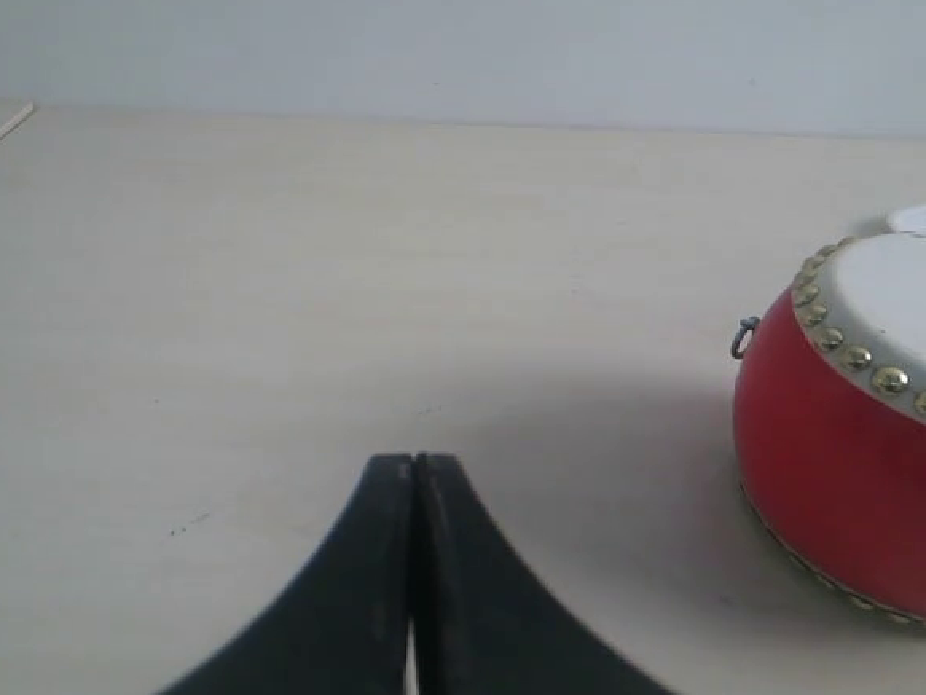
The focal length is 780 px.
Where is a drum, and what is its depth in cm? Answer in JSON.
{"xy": [832, 376], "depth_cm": 26.7}
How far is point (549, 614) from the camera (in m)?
0.075
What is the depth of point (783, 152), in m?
0.627
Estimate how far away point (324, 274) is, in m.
0.478
